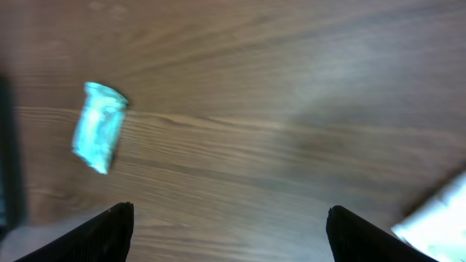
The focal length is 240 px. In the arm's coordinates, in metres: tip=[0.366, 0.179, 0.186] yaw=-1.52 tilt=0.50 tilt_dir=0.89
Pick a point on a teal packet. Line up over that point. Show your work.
Teal packet: at (104, 109)
Where the gripper would land: (294, 144)
Error right in the image: about -0.272 m
Error up in the image: about 0.037 m
Image right, in the arm's axes = (cos(yaw), sin(yaw)) = (cos(-1.52), sin(-1.52)) = (0.051, -0.999)
Image up, in the arm's axes = (-sin(yaw), cos(yaw)) = (0.999, 0.051)
Move = error right * image right + error up * image up = -0.272 * (0.051, -0.999) + 0.037 * (0.999, 0.051) = (0.023, 0.274) m
Target = tip + move = (0.366, 0.179) + (0.023, 0.274) = (0.389, 0.453) m
Distance to move = sqrt(0.023^2 + 0.274^2) = 0.275 m
Lined up before the move (within 0.02 m)? 0.275 >= 0.02, so no
